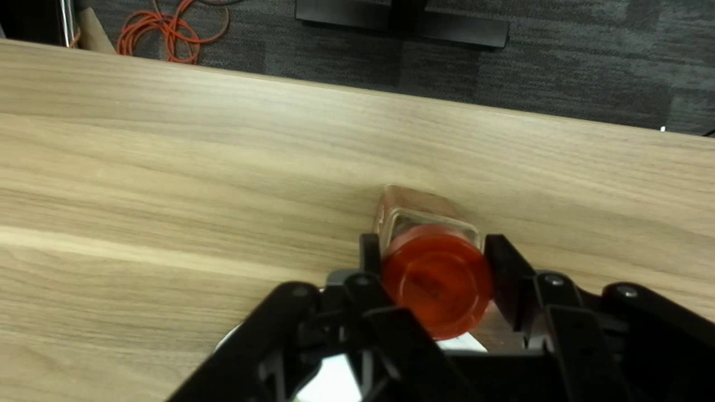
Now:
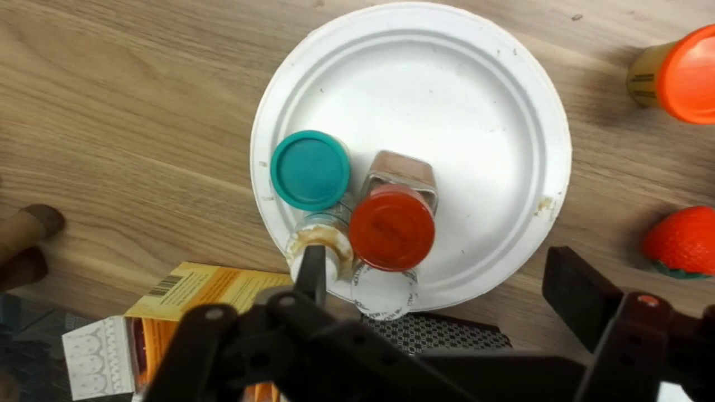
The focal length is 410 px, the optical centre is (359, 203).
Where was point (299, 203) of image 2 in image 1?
out of view
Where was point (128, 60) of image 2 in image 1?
[29, 357]
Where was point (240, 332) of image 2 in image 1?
on the gripper
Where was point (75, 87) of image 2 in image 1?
out of view
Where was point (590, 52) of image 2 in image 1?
hidden
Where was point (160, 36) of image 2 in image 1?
[59, 331]
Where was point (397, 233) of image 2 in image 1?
moved
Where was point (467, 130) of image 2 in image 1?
hidden
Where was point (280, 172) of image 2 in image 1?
out of view
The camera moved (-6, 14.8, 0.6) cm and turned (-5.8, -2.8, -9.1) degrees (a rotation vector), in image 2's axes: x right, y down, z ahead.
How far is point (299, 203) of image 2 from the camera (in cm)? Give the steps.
Match in image 1: out of view, so can't triangulate
Depth by eye ≈ 25.7 cm
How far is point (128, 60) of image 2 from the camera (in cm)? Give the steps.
Match in image 1: (29, 357)
Lens distortion: small
With the camera's turn undone = (29, 357) rotated by (5.8, 2.8, 9.1) degrees = (53, 258)
Disparity in y = 258 − 60 = 198 px
Pixels from centre = 258 − 203 = 55 px
Depth = (focal length × move down − pixels from centre × move ahead) / disparity = (410 × 14.8 − 55 × 0.6) / 198 = (6068 − 33) / 198 = 6035 / 198 = 30.5 cm
